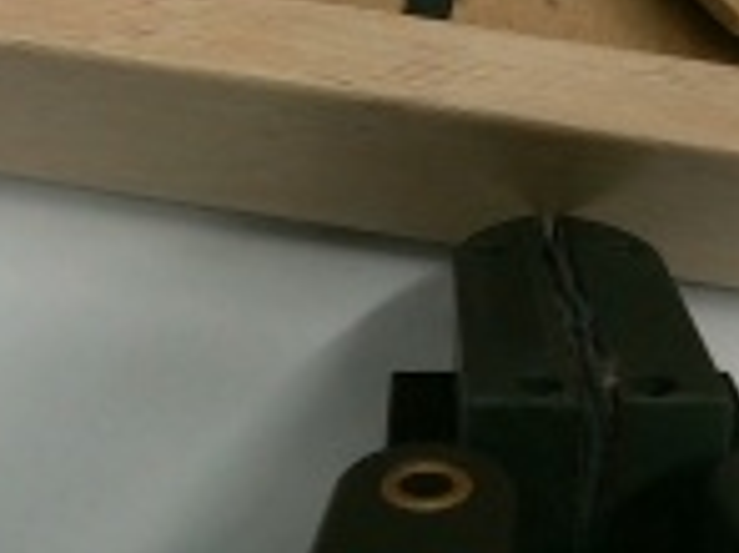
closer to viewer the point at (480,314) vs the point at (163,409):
the point at (480,314)
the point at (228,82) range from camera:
9 cm
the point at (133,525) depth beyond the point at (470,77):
2 cm
